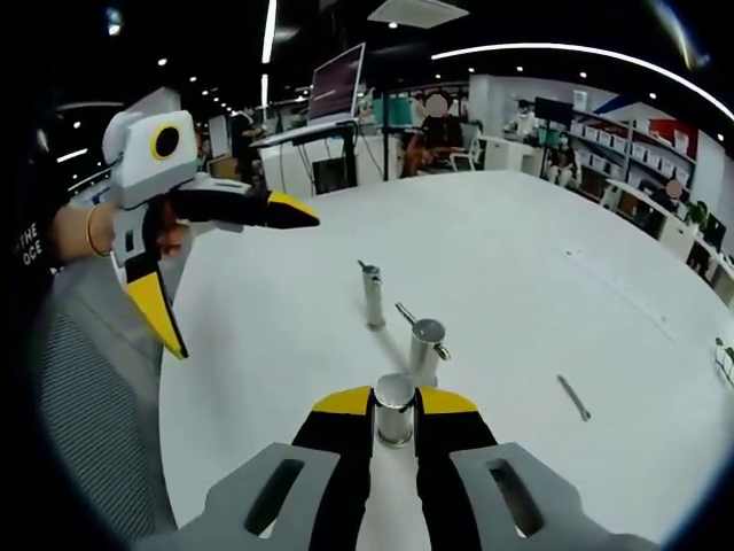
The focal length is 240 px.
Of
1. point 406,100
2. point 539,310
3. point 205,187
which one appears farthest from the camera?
point 406,100

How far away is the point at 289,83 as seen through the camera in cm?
345.9

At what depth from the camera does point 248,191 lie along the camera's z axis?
0.17 metres

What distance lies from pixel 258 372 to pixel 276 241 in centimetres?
25.0

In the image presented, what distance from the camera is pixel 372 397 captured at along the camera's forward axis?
104 millimetres

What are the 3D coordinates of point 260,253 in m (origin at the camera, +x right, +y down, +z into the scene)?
(-0.190, -0.042, 0.345)

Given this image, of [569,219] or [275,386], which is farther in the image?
[569,219]

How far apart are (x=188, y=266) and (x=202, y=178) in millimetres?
249

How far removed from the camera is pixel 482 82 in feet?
12.34

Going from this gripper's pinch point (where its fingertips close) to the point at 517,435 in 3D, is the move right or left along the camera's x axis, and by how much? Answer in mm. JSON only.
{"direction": "right", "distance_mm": 94}

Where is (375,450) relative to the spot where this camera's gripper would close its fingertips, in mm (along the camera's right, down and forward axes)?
(-9, 51, 7)

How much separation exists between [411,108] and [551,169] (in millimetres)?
3057

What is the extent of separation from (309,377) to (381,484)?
0.10 m

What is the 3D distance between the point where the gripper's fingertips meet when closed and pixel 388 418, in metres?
0.02

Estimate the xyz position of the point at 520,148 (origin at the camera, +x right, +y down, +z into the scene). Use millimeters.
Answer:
(2017, -1928, 2769)

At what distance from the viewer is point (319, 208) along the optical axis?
484 mm

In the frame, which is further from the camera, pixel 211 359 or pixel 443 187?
pixel 443 187

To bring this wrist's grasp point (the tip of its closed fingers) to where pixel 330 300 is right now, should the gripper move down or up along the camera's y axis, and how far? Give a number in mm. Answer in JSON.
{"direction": "up", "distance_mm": 40}

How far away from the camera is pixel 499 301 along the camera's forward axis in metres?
0.24

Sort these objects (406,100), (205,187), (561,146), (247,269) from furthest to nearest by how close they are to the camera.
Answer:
(561,146), (406,100), (247,269), (205,187)

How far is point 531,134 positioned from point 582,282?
15.301 ft

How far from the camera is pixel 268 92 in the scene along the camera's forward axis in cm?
340.3

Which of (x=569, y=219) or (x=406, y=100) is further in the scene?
(x=406, y=100)

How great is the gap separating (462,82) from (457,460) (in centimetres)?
641.2

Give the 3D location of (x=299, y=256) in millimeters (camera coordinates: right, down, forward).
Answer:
(-117, -33, 329)

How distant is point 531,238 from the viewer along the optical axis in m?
0.36

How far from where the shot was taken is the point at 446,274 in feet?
0.94
